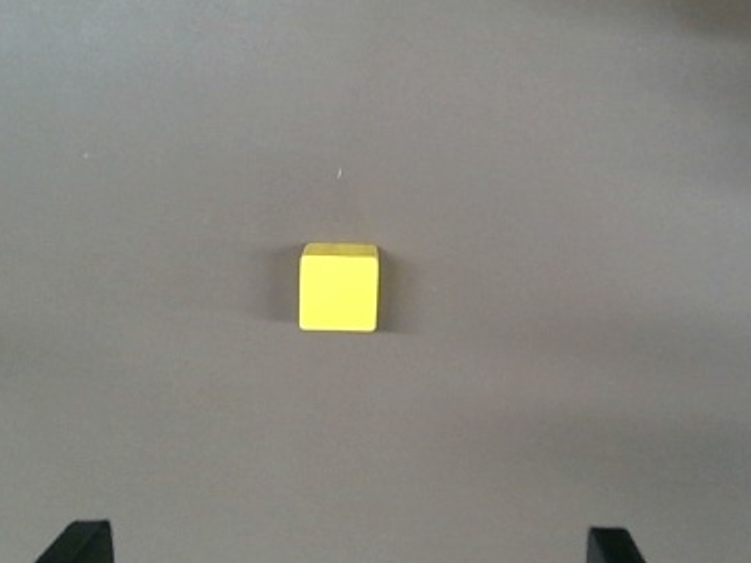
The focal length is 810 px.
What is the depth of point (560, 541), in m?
0.60
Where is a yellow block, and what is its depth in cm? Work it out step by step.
Position in the image: (340, 287)
Opposite edges: (339, 244), (339, 331)
Span in pixels = 331 - 244 = 87 px
Physical span ≈ 5.7 cm
Depth = focal length * physical span / span in pixels = 810 * 5.7 / 87 = 53.1 cm
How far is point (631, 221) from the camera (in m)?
0.56
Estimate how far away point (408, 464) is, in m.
0.59
